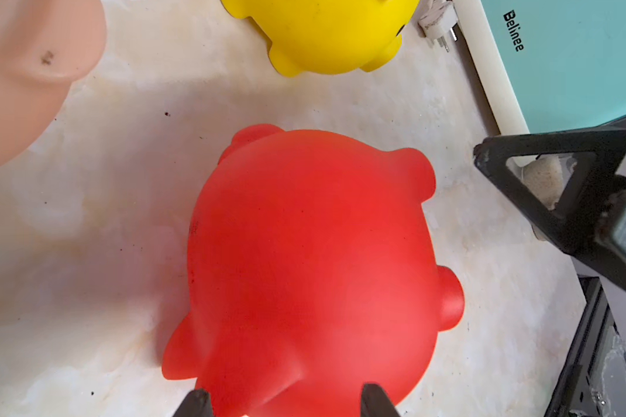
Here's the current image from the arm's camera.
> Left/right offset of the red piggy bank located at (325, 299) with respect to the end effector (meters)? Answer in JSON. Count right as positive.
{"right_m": 0.014}
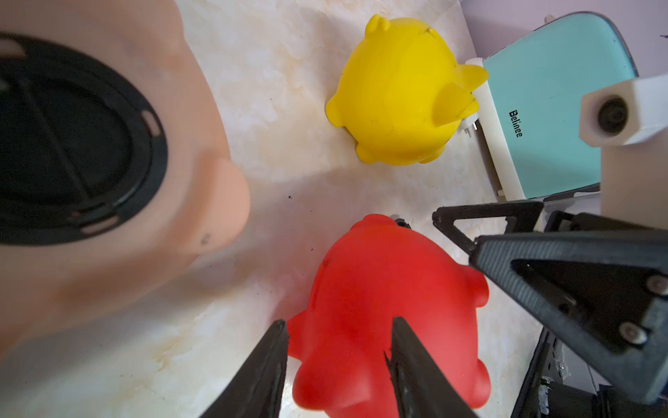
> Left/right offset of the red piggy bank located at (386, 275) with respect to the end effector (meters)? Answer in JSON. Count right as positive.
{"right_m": 0.025}
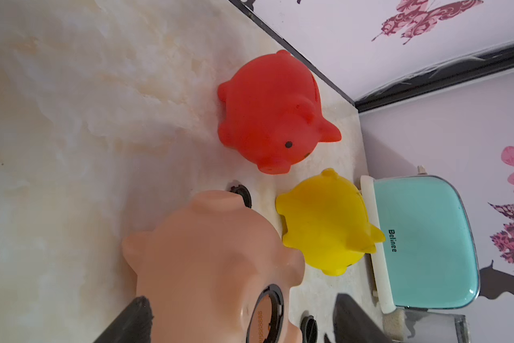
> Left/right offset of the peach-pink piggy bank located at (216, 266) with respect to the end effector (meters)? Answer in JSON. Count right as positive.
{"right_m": -0.012}
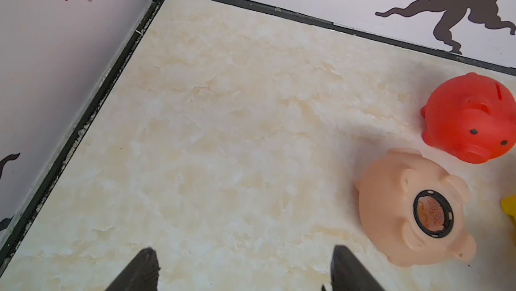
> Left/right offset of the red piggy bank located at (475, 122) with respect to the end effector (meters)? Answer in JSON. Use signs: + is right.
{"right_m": 0.305}
